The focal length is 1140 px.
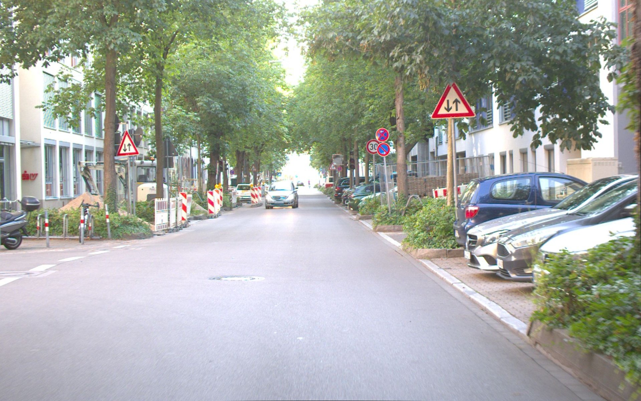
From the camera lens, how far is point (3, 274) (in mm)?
18541

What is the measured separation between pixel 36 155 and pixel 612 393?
44.6 meters

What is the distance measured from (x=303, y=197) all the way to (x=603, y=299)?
57.4m

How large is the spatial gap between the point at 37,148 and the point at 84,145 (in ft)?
22.6

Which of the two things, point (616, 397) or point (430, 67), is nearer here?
point (616, 397)

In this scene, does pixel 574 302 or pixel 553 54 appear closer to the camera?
pixel 574 302

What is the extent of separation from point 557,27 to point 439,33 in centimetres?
238

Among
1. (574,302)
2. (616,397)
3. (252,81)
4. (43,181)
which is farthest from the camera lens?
(252,81)

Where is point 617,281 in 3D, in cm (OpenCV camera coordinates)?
(256, 72, 979)

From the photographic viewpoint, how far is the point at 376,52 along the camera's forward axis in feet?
74.9

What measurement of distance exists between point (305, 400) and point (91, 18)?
22.4 metres

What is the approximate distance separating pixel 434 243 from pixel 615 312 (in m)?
13.0

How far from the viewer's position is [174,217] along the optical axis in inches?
1431

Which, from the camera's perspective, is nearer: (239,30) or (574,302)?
(574,302)

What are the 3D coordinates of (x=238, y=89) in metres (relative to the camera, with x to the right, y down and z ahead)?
(-3.94, -5.25, 56.73)

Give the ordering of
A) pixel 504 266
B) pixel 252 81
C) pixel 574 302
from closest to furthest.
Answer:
pixel 574 302 < pixel 504 266 < pixel 252 81

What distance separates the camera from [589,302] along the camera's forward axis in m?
9.04

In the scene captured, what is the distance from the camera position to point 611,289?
957cm

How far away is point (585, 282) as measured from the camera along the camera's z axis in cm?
988

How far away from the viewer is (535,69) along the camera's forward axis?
67.8 ft

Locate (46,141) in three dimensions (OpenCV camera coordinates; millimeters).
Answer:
(-11790, -2370, 49576)

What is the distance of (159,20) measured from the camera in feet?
94.4

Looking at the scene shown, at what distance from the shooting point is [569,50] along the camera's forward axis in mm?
20902
